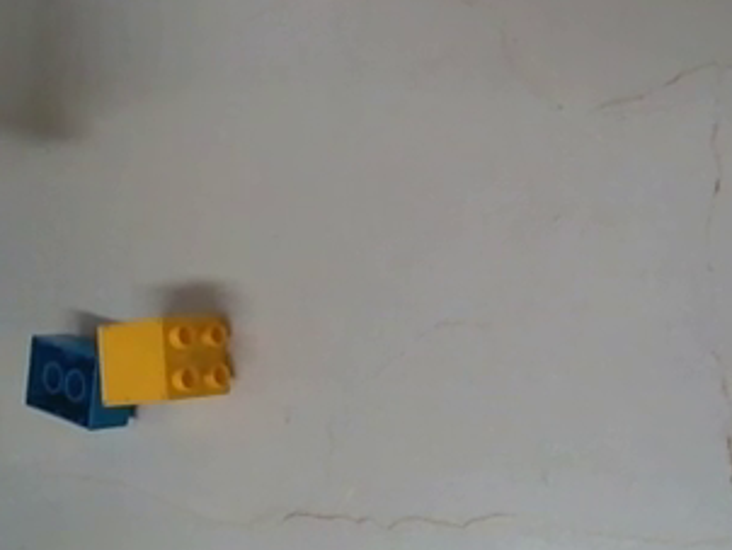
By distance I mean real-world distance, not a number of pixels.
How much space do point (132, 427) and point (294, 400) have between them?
0.314 feet

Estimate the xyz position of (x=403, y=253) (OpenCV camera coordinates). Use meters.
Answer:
(0.014, -0.008, 0.331)

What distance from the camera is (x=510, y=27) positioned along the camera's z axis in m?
0.307

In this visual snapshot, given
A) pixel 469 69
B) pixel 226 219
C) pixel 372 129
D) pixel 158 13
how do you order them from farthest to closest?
1. pixel 158 13
2. pixel 226 219
3. pixel 372 129
4. pixel 469 69

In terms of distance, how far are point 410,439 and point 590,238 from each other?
95mm

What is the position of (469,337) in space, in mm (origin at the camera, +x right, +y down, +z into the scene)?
(34, 21, 314)

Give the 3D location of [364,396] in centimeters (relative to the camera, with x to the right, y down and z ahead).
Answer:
(0.0, 4.3, 34.1)

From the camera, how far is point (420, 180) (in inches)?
12.90

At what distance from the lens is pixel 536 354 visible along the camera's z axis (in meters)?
0.298

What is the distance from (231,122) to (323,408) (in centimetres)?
12.1

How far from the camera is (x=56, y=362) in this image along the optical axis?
41.7cm

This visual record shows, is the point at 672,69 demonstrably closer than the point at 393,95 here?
Yes

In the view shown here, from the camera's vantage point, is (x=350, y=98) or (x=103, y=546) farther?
(x=103, y=546)

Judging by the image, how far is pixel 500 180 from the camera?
1.011ft

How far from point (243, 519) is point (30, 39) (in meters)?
0.258

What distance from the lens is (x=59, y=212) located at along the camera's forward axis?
0.455 meters

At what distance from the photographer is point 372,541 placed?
0.337 m

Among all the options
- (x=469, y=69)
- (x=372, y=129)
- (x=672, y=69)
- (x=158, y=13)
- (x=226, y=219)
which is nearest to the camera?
(x=672, y=69)

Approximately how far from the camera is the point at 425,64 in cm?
32.7

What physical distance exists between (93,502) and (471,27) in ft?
0.884

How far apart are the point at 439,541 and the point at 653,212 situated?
131mm

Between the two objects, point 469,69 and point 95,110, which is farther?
point 95,110

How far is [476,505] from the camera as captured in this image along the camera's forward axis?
311mm
